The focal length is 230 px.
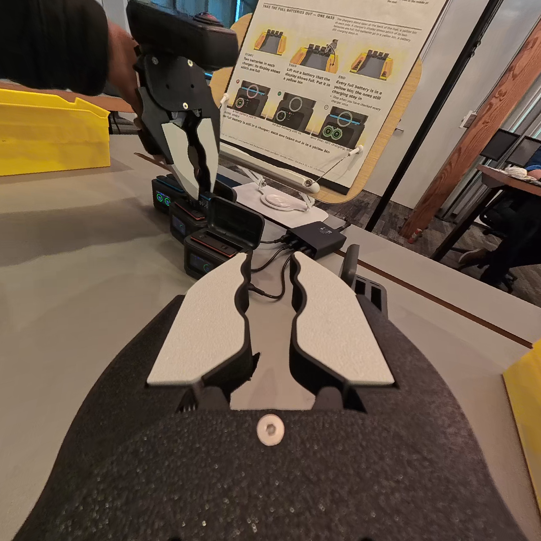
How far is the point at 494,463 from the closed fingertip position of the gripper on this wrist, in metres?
0.271

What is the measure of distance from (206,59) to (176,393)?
24.6cm

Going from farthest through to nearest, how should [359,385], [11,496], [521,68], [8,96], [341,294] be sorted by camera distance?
[521,68]
[8,96]
[11,496]
[341,294]
[359,385]

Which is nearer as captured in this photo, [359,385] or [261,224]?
[359,385]

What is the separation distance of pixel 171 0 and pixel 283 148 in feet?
17.459

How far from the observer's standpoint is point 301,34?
364 mm

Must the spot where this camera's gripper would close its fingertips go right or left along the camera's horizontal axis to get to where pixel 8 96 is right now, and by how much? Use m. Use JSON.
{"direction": "left", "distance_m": 0.448}

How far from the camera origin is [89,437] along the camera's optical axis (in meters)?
0.052

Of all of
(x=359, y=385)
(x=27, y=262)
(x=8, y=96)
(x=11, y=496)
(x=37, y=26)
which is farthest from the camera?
(x=8, y=96)

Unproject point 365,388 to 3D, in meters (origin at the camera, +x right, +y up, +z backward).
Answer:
(0.026, -0.032, -0.061)

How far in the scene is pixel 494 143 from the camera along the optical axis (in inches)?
108.71

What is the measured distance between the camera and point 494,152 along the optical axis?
2802 mm

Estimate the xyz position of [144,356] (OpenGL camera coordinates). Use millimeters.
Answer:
(-38, -26, -69)

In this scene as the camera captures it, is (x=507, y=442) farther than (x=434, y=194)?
No

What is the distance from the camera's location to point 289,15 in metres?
0.368

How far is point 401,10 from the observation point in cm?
31.8

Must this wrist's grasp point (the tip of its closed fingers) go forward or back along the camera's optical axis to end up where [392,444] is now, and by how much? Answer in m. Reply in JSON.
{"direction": "back", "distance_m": 0.097}

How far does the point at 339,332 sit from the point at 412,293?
37.4 centimetres

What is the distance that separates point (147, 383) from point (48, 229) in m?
0.356

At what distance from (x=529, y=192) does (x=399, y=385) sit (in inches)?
69.51

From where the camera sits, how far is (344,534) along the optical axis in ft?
0.121

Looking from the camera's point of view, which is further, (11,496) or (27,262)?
(27,262)

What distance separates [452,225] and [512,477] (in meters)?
4.094

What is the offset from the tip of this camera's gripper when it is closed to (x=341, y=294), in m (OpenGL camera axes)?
(0.029, -0.019, 0.050)

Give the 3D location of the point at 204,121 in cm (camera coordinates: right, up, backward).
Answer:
(-8.0, 18.3, -27.8)

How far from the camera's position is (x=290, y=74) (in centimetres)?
37.4

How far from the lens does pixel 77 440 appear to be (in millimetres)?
51
